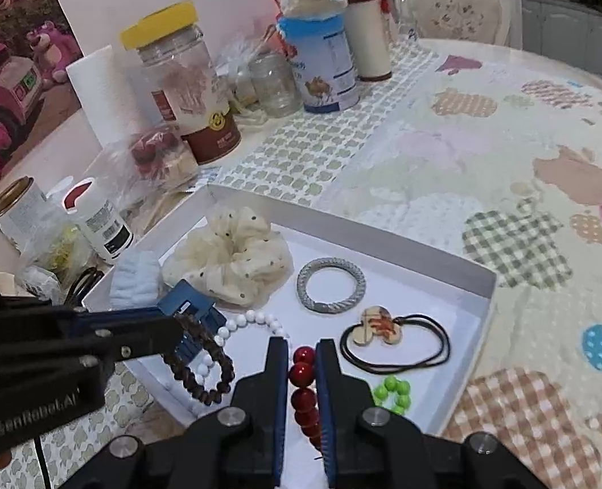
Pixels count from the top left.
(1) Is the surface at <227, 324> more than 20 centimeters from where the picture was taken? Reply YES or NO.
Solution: YES
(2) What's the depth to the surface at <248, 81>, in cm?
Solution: 57.8 centimeters
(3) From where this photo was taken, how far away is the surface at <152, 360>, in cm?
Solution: 28.3 centimeters
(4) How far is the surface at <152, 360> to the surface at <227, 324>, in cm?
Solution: 8.0 centimeters
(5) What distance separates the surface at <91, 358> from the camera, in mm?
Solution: 102 millimeters
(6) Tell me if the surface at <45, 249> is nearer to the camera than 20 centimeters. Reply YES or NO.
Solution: NO
